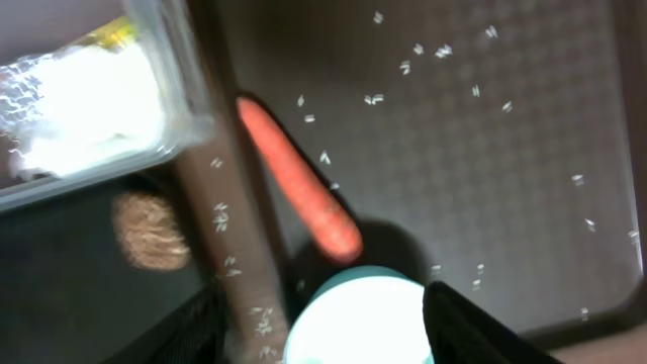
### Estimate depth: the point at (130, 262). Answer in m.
About 0.25 meters

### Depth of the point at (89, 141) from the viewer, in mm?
About 201 millimeters

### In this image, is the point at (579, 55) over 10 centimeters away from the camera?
Yes

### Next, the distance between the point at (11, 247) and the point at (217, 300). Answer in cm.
About 27 centimeters

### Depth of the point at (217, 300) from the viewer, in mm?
About 88 millimeters

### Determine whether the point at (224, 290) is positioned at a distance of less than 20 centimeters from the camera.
No

